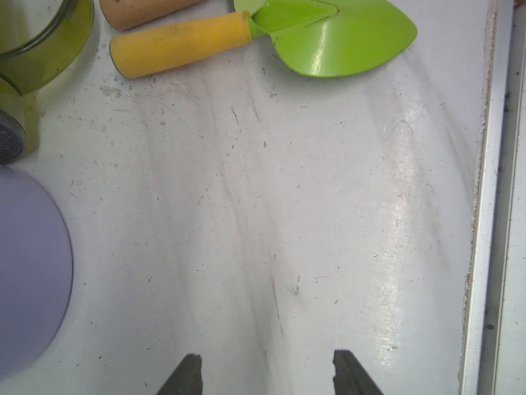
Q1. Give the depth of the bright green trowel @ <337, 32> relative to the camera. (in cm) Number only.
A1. 15.4

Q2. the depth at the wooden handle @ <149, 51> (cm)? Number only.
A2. 16.5

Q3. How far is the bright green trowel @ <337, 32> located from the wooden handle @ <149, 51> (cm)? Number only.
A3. 12.0

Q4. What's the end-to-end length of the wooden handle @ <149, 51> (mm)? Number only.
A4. 92

